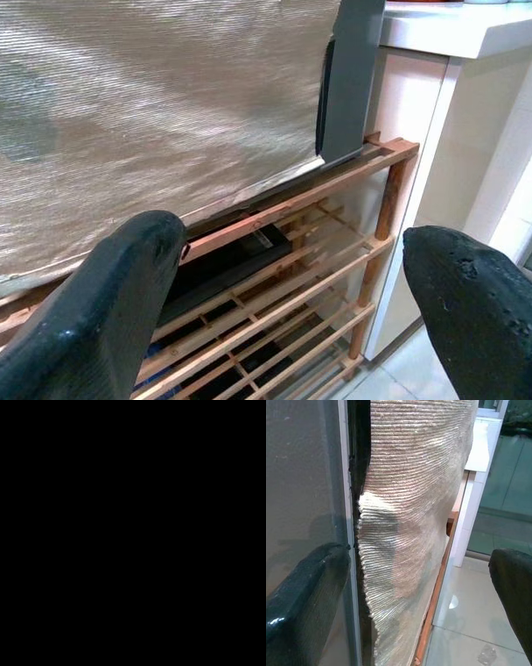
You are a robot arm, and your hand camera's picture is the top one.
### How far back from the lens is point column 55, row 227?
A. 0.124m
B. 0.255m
B.

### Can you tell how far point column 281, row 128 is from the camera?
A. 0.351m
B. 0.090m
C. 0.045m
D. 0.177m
A.

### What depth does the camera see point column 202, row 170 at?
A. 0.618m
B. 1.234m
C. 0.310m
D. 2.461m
C.

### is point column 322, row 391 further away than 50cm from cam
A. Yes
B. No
A.

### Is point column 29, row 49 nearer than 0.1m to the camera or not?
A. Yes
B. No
B.

